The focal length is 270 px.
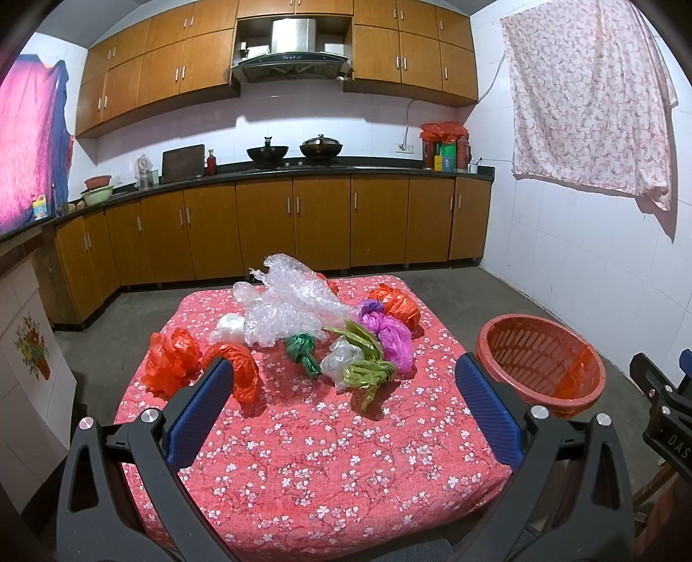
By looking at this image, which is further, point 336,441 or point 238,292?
point 238,292

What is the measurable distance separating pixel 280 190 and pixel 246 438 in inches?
61.99

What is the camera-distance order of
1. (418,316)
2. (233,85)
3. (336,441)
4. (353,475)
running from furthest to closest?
(233,85), (418,316), (336,441), (353,475)

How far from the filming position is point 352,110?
1.920m

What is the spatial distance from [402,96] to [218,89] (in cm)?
152.5

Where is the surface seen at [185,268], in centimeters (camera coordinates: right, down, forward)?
(-114.0, -8.7, 164.7)

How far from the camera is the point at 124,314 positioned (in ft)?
4.427

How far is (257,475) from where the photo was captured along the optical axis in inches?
8.00

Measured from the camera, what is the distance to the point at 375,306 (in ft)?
1.345

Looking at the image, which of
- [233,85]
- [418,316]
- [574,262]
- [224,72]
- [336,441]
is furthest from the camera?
[233,85]

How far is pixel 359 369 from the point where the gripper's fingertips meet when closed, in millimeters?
184

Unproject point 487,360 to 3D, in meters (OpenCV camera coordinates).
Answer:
(0.218, 0.123, 0.357)

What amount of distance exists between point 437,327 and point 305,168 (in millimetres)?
1437

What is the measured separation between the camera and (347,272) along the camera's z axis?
1942 millimetres

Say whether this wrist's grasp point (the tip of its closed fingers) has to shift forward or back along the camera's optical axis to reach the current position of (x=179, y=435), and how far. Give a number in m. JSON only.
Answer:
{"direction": "back", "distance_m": 0.069}

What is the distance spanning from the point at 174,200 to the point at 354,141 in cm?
148.4

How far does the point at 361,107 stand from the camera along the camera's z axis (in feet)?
6.304

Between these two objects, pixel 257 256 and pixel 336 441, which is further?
pixel 257 256

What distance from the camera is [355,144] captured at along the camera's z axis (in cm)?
204.4

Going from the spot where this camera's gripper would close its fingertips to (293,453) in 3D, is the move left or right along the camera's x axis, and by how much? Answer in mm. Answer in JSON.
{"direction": "left", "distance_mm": 55}

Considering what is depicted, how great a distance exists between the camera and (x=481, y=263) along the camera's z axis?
2092 millimetres

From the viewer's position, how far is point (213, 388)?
90mm

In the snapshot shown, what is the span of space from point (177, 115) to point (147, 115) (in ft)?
0.965

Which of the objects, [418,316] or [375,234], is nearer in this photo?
[418,316]

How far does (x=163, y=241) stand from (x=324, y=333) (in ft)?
5.713

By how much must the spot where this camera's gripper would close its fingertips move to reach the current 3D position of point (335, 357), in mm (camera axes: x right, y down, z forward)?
(-13, 61, 193)

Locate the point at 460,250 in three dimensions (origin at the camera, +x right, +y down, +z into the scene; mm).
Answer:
(926, -246, 2001)
